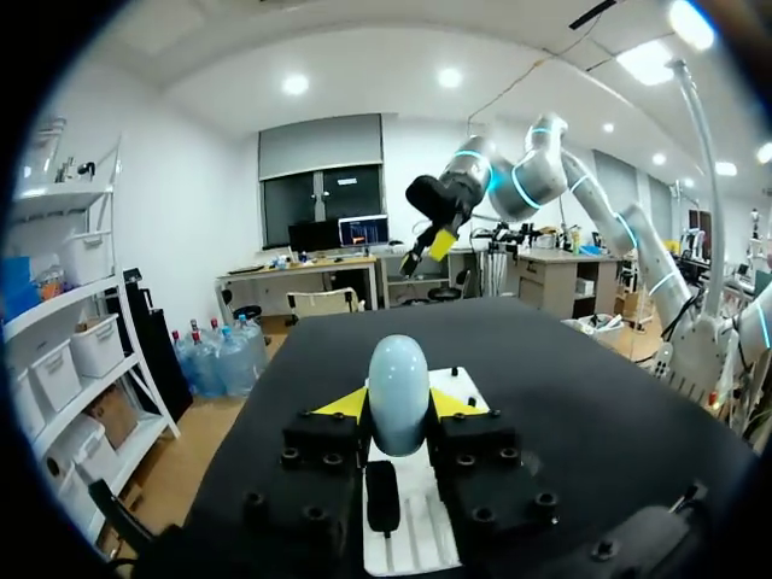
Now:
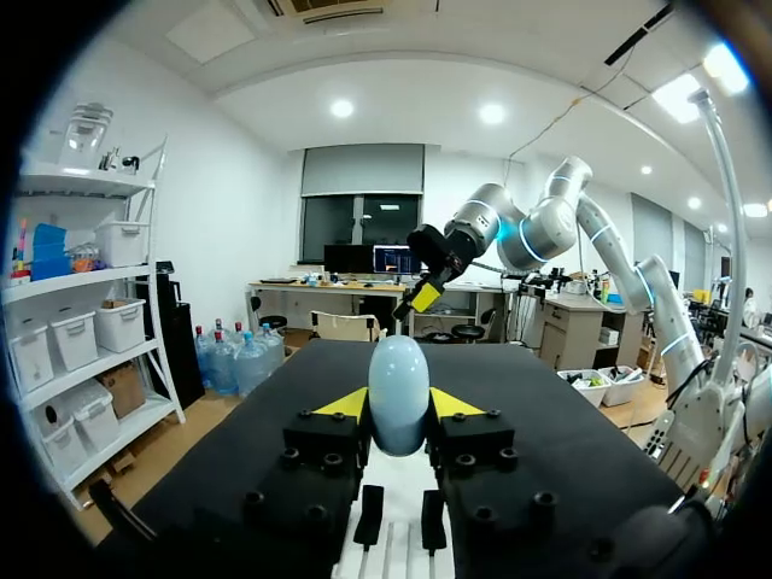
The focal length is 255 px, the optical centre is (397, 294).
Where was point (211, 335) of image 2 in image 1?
[189, 338]
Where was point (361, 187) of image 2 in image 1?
[320, 163]
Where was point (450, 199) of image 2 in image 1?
[411, 166]
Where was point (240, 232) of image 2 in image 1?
[202, 225]
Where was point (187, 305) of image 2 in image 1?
[160, 311]
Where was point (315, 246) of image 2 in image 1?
[278, 229]
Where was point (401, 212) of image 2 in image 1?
[360, 185]
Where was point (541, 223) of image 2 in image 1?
[535, 170]
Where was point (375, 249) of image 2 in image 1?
[341, 223]
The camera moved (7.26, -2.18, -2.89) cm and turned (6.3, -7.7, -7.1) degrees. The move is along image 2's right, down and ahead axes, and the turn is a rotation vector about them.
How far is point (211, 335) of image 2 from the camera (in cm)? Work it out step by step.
In image 1: (189, 338)
Lens distortion: too large to triangulate
Depth by eye ≈ 155.4 cm
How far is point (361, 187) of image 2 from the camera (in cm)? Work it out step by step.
In image 1: (320, 163)
Lens distortion: too large to triangulate
Depth by eye ≈ 293.0 cm
